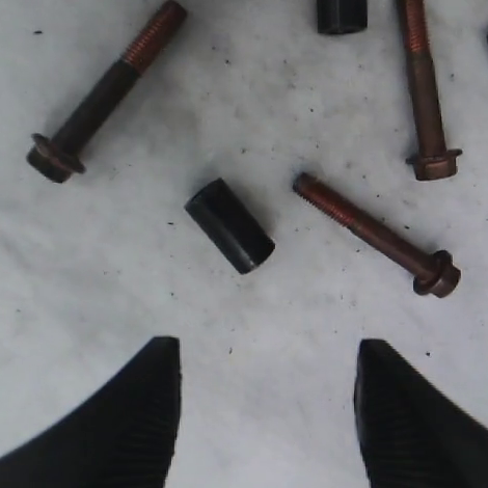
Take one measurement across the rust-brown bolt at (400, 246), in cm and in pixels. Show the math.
True size ~ 6.3 cm
Endpoints: (326, 184), (453, 290)
Apparent size = sqrt((453 - 326)**2 + (290 - 184)**2) = 165 px
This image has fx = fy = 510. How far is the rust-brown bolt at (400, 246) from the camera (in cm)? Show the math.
Depth = focal length * true size / apparent size = 510 * 6.3 / 165 = 19.5 cm
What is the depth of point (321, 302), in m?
0.209
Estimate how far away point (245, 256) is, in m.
0.185
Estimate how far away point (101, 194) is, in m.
0.190
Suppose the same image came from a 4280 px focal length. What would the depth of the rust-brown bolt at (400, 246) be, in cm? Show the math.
Depth = focal length * true size / apparent size = 4280 * 6.3 / 165 = 163.4 cm
